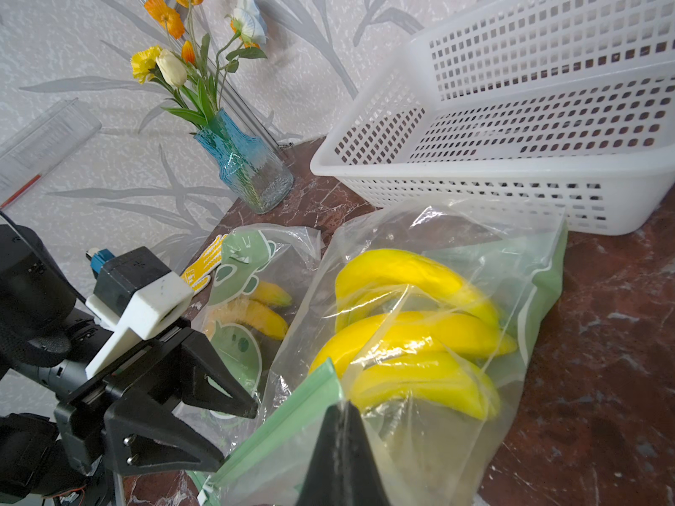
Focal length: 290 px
Q: How far ahead, along the approach direction, is the white basket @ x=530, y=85 from the gripper fingers? (Unit: inches) Tell me briefly.
A: The white basket: 13in.
Q: Compute the x-y correction (gripper frame, no approach) needed to point the gripper at the white basket. (Unit: inches) Tell me briefly.
A: The move is 9in to the right and 4in up.
